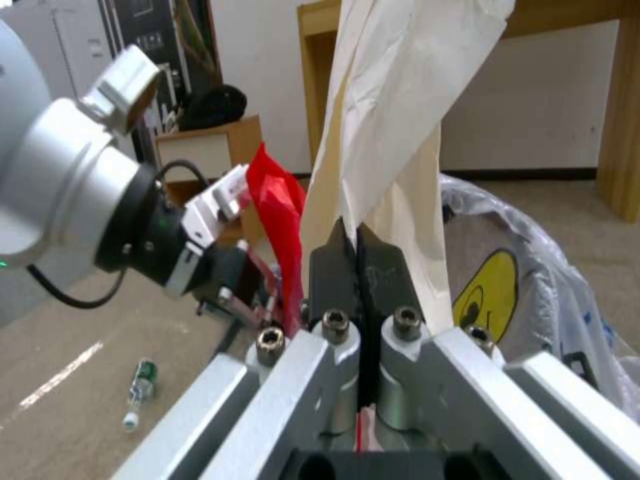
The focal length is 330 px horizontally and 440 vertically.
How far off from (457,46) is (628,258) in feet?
4.606

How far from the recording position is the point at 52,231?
22.6 cm

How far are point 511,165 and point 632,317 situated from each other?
1071 mm

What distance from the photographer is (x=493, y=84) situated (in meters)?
1.760

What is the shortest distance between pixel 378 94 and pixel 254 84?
240.5 cm

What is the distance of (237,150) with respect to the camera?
149.9 cm

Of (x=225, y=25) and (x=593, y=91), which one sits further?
(x=225, y=25)

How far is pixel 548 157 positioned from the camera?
173.9cm

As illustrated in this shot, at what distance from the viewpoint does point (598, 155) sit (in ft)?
5.408

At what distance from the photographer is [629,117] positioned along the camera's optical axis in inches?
50.68

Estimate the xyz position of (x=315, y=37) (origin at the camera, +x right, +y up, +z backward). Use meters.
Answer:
(-0.025, 0.772, -1.626)

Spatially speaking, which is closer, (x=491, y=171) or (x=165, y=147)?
(x=165, y=147)

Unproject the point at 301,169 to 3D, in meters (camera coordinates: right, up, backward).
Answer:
(-0.138, 0.397, -2.366)

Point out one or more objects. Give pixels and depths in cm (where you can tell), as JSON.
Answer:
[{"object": "clear smiley-printed liner", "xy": [487, 286]}, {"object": "plastic bottle", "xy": [141, 382], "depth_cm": 81.0}]

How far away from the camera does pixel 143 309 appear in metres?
1.212

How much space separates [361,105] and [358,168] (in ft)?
0.064

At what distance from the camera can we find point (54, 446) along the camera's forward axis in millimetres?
768

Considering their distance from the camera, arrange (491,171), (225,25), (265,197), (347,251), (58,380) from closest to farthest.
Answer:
1. (347,251)
2. (265,197)
3. (58,380)
4. (491,171)
5. (225,25)
